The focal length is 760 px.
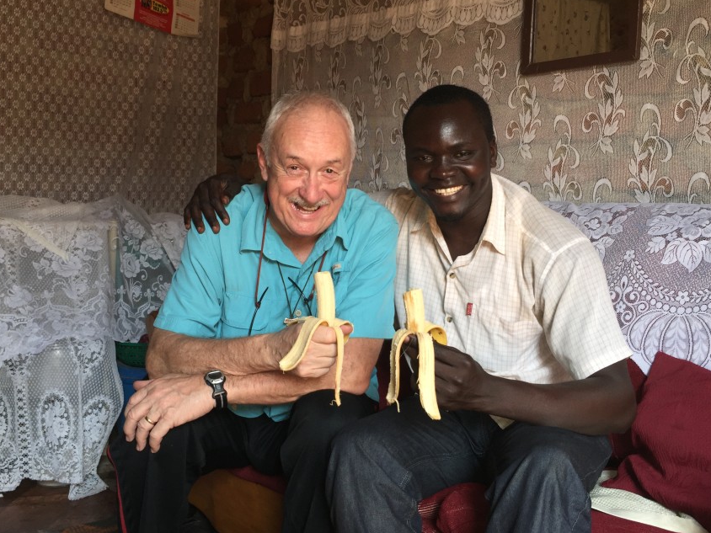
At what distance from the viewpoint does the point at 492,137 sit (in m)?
1.76

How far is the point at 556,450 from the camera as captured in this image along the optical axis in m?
1.31

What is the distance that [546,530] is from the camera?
4.12 feet

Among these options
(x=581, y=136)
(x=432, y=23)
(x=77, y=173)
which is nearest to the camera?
(x=581, y=136)

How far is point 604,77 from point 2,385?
2089mm

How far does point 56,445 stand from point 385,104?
1.69m

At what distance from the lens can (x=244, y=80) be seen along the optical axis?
3.59 metres

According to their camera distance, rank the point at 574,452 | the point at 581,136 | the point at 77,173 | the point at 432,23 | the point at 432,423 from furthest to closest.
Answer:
the point at 77,173 > the point at 432,23 > the point at 581,136 > the point at 432,423 > the point at 574,452

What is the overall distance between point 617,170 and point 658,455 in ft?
3.08

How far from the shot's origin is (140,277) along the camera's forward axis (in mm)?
2849

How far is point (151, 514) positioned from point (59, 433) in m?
1.03

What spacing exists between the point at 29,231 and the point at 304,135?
1230 mm

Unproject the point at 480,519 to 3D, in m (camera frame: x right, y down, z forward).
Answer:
(0.23, 0.47, 1.43)

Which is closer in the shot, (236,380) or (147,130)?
(236,380)

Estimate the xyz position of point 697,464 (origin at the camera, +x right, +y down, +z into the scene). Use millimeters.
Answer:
(654, 378, 1466)

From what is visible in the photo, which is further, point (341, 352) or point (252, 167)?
point (252, 167)

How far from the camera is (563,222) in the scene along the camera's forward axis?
1612mm

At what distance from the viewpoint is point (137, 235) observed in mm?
2845

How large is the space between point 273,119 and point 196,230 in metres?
0.32

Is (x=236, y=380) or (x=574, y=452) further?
(x=236, y=380)

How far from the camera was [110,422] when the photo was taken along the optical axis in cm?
259

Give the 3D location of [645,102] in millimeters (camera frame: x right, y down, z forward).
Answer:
(803, -455, 2101)

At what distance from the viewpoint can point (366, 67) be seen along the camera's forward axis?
297cm
